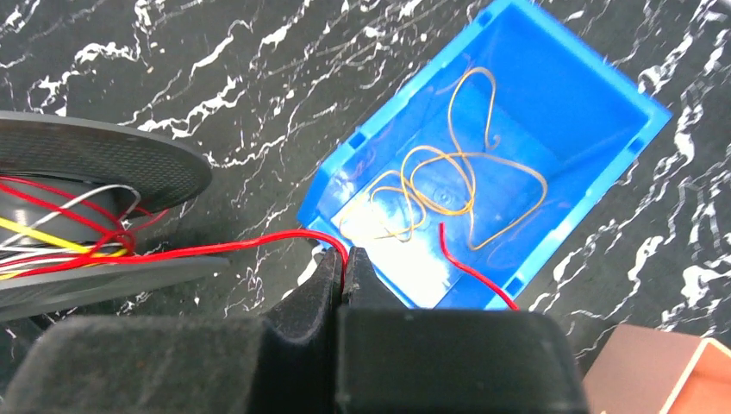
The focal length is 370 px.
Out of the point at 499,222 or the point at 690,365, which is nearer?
the point at 690,365

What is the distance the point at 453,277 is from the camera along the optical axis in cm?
34.6

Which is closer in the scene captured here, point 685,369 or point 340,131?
point 685,369

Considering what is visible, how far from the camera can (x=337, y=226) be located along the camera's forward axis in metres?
0.35

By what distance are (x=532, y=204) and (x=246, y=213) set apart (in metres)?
0.27

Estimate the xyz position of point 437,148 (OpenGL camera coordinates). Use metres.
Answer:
(0.070, 0.061, -0.366)

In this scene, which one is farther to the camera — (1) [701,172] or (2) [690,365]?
(1) [701,172]

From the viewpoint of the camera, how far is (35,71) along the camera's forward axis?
378 mm

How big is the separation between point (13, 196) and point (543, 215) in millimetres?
328

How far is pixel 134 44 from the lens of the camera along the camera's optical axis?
1.267ft

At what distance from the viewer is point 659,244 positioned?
1.183 feet

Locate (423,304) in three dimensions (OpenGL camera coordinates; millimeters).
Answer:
(53, -86, -342)

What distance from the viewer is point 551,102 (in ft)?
1.06

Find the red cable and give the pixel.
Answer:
(231, 247)

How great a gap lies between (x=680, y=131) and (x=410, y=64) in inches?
11.34

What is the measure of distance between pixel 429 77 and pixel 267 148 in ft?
0.59

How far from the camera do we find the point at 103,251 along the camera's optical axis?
0.20 m

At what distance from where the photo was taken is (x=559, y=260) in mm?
355
